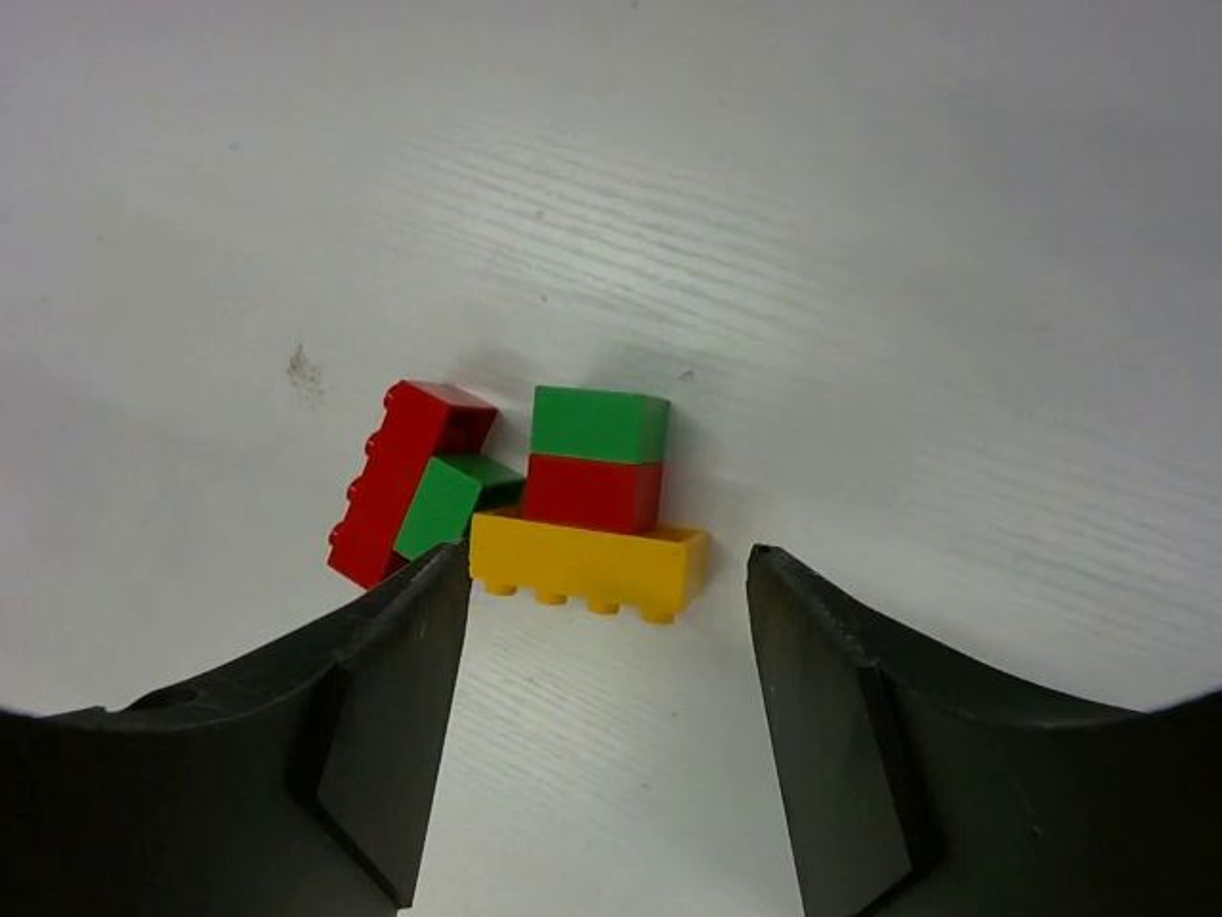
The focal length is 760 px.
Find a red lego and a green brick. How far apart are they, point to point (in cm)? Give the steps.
Red lego: pixel (430, 419), depth ~ 22.0 cm
Green brick: pixel (596, 425), depth ~ 20.6 cm
Difference across the image ~ 4.9 cm
Depth difference = 22.0 - 20.6 = 1.4 cm
Straight-line distance = sqrt(difference across the image**2 + depth difference**2) = sqrt(4.9**2 + 1.4**2) = 5.1 cm
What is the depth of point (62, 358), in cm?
30.6
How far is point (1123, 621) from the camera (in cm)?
19.6
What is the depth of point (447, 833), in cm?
25.8
